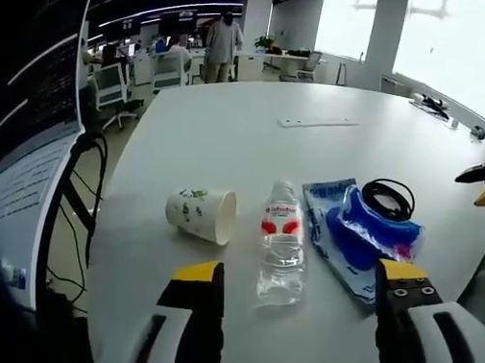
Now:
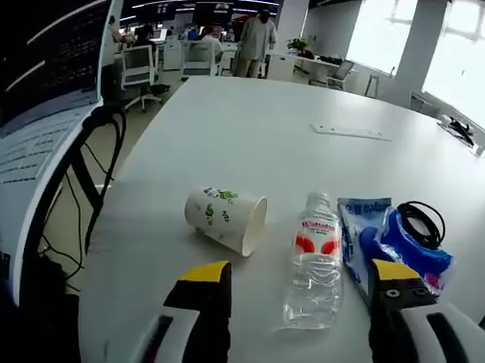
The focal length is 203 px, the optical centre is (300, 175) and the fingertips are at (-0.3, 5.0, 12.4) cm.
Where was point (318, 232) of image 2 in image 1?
[279, 215]
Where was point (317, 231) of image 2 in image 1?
[278, 215]
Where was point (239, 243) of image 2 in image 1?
[213, 233]
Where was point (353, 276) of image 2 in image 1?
[321, 252]
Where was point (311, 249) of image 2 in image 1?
[274, 230]
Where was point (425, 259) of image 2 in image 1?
[392, 231]
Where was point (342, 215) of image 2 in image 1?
[307, 199]
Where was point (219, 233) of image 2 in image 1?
[195, 227]
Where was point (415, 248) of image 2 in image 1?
[379, 221]
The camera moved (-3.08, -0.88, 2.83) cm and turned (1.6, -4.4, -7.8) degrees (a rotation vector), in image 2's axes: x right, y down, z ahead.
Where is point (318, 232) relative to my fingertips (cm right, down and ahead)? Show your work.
Match in image 1: (279, 215)
Lens distortion: small
Corrected for the turn = (279, 215) rotated by (-1.6, 4.4, 7.8) degrees = (289, 218)
Shift in x = 289 - 318 = -29 px
Pixels from centre = 289 - 300 = -11 px
Depth = (focal length × move right - pixels from centre × move ahead) / shift = (203 × (-3.08) - (-11) × 2.83) / (-29) = (-625.24 - (-31.13)) / (-29) = -594.11 / (-29) = 20.5 cm
Right of the camera ≈ 1.9 cm
Down from the camera ≈ 6.0 cm
From the fingertips = (right, down, depth) - fingertips = (1.9, 6.0, 20.5) - (-0.3, 5.0, 12.4) = (2.2, 1.0, 8.1) cm
Between the fingers? no
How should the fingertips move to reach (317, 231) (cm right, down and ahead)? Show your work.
Match in image 1: (278, 215)
Lens distortion: small
Corrected for the turn = (278, 215) rotated by (-1.6, 4.4, 7.8) degrees = (288, 218)
Shift in x = 288 - 317 = -29 px
Pixels from centre = 288 - 300 = -12 px
Depth = (focal length × move right - pixels from centre × move ahead) / shift = (203 × (-3.08) - (-12) × 2.83) / (-29) = (-625.24 - (-33.96)) / (-29) = -591.28 / (-29) = 20.4 cm
Right of the camera ≈ 1.7 cm
Down from the camera ≈ 5.8 cm
From the fingertips = (right, down, depth) - fingertips = (1.7, 5.8, 20.4) - (-0.3, 5.0, 12.4) = (2.0, 0.8, 8.0) cm
Between the fingers? no
